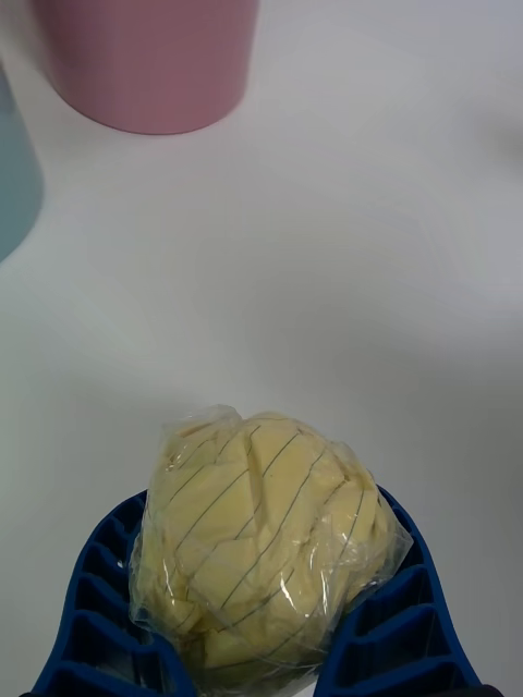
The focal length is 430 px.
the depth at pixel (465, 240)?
~31.1 centimeters
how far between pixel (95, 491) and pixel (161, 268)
~13.2 centimeters
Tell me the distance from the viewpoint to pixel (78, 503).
~20.5 centimeters
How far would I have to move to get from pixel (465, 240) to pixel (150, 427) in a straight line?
~25.5 centimeters
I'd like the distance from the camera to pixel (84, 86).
~26.9 centimeters
